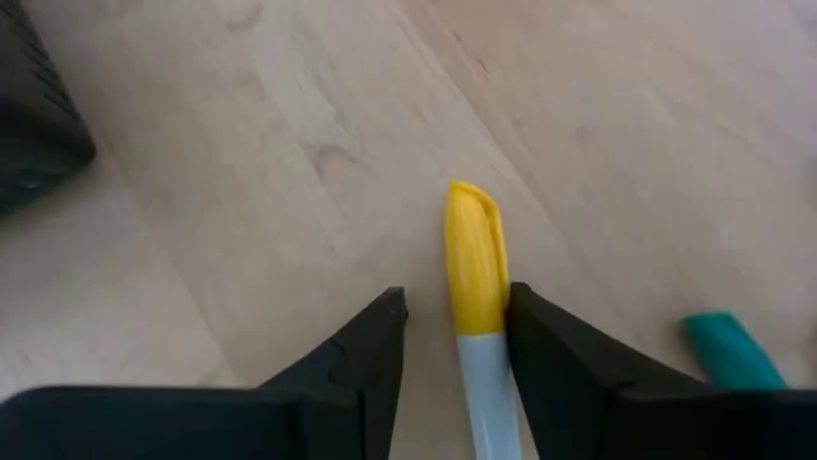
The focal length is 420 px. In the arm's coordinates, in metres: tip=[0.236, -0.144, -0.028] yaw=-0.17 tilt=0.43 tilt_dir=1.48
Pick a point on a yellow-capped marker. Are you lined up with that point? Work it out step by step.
Yellow-capped marker: pixel (475, 276)
Where the gripper would land: (450, 301)
Error right in the picture ≈ 0.005 m
Error up in the picture ≈ 0.008 m
Picture right, in the arm's axes = (cos(yaw), sin(yaw)) = (cos(-0.17), sin(-0.17)) = (0.986, -0.169)
Picture up, in the arm's axes = (-sin(yaw), cos(yaw)) = (0.169, 0.986)
Move = error right · picture right + error up · picture up = 0.005 · (0.986, -0.169) + 0.008 · (0.169, 0.986) = (0.006, 0.007) m
Goal = tip + move = (0.236, -0.144) + (0.006, 0.007) = (0.242, -0.137) m
Length of the move = √(0.006² + 0.007²) = 0.009 m
Lined up (within 0.02 m)? 0.009 < 0.02, so yes
